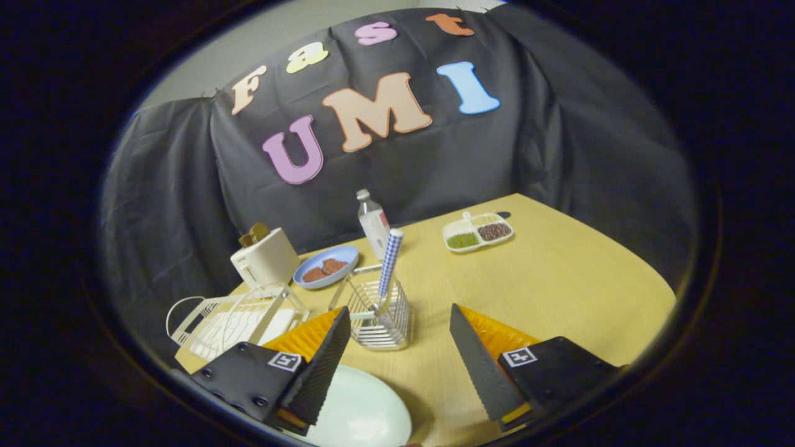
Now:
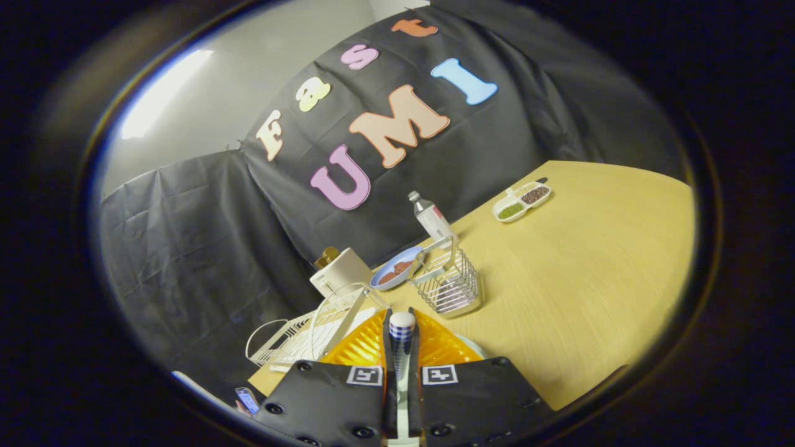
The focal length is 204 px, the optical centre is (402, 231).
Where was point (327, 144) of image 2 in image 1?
[294, 110]
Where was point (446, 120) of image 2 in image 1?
[428, 120]
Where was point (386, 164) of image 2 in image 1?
[347, 147]
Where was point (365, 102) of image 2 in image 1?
[353, 78]
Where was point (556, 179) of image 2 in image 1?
[519, 219]
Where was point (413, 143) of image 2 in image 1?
[384, 133]
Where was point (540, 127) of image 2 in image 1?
[523, 157]
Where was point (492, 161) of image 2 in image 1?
[457, 175]
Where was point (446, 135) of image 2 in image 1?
[422, 135]
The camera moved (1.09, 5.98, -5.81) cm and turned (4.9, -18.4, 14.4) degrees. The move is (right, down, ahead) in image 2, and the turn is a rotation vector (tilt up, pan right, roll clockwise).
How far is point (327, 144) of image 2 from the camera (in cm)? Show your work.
In image 1: (294, 110)
Lens distortion: too large to triangulate
Depth by eye ≈ 90.3 cm
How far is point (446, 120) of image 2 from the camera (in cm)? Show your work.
In image 1: (428, 120)
Lens distortion: too large to triangulate
Depth by eye ≈ 69.9 cm
